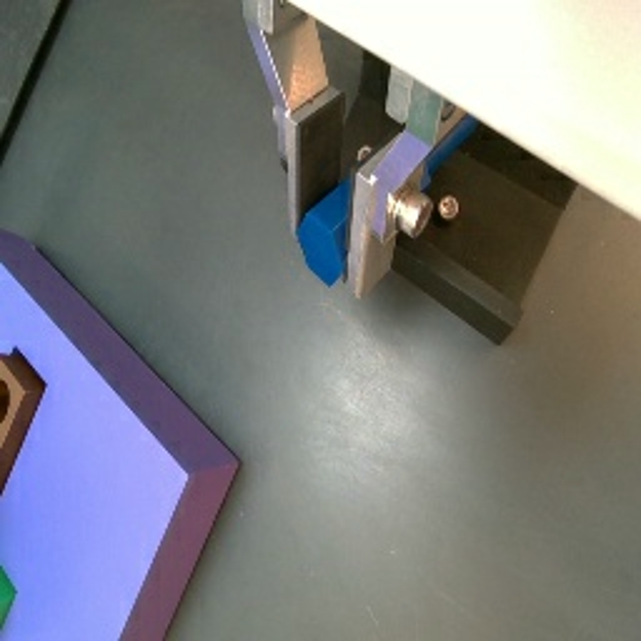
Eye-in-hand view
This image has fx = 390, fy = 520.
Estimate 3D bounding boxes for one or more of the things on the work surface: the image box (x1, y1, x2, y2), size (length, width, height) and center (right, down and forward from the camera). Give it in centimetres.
black plastic part: [393, 150, 573, 343]; [6.5, 6.0, 4.8]; [7.5, -3.3, 18.5] cm

